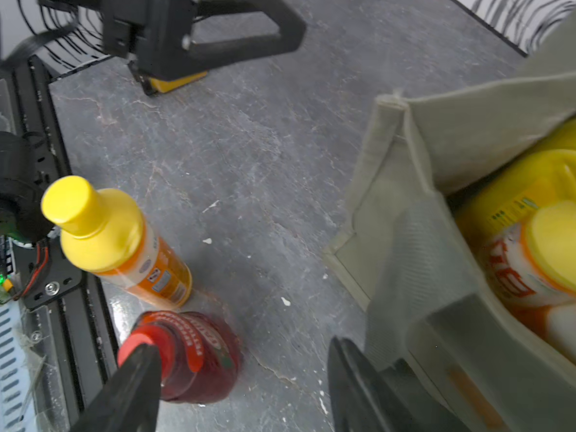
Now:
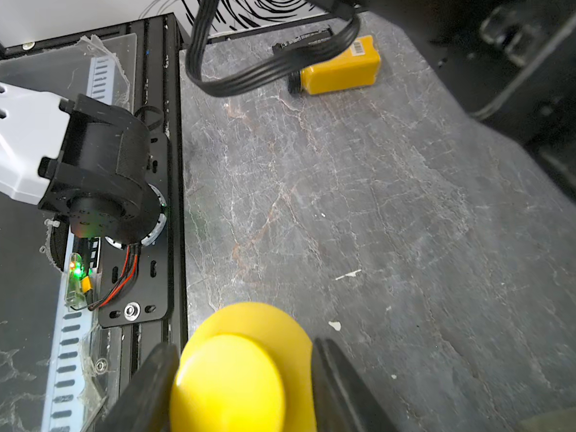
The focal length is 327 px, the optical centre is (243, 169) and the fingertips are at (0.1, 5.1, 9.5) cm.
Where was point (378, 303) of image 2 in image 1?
[232, 217]
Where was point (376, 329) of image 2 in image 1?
[234, 232]
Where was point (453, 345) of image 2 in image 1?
[281, 224]
